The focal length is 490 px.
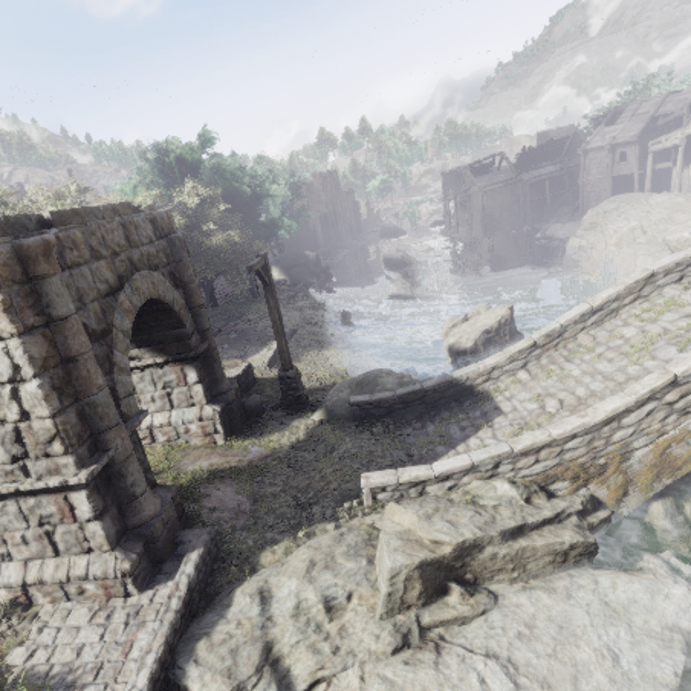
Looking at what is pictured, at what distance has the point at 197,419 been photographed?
1262cm

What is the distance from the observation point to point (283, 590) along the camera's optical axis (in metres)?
7.63

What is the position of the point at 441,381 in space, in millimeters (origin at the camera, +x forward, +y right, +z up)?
(12761, 2371, -966)

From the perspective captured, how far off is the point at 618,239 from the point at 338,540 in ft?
117

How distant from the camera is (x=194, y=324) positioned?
41.1 ft

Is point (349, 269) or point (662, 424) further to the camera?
point (349, 269)

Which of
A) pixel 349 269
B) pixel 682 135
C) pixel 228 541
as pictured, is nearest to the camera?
pixel 228 541

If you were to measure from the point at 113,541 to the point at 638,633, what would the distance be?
794cm

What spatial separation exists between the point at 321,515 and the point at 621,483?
558 centimetres

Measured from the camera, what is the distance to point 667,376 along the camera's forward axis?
29.0 ft

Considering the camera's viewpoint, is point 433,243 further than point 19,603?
Yes

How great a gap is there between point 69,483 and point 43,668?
265cm

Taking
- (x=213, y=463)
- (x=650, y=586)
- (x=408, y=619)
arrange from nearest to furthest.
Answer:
(x=408, y=619), (x=650, y=586), (x=213, y=463)

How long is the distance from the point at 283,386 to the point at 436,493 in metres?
6.84

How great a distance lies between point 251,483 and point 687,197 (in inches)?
1461

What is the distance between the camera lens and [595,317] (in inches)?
490

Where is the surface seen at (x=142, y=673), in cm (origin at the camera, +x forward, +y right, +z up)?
(592, -269, -436)

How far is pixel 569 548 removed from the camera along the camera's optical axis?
8.08 meters

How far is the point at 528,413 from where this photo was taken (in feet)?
36.5

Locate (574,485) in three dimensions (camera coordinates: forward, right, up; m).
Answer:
(9.47, 4.21, -2.65)

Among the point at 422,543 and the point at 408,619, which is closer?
the point at 408,619

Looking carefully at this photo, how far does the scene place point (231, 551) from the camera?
29.3ft

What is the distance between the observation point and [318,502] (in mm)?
9989
